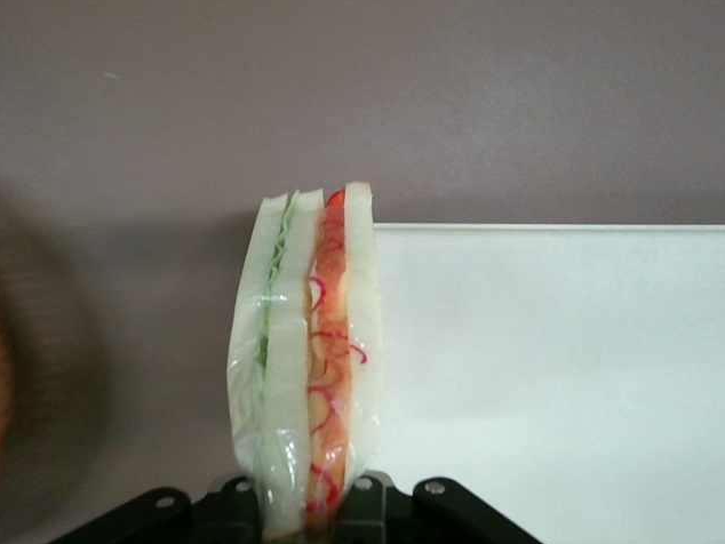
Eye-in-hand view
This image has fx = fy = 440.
Let me know the depth of pixel (x=303, y=273). Answer in inches. 6.2
How far from pixel (x=164, y=154) is pixel (x=109, y=503) (inches)? 10.2
From this vantage point, how far off is pixel (x=262, y=509) (inches)? 4.2
closer to camera: pixel (x=253, y=317) or pixel (x=439, y=257)? pixel (x=253, y=317)
Measure how far pixel (x=303, y=273) and pixel (x=253, y=317) are from each other. Answer in inches. 0.9
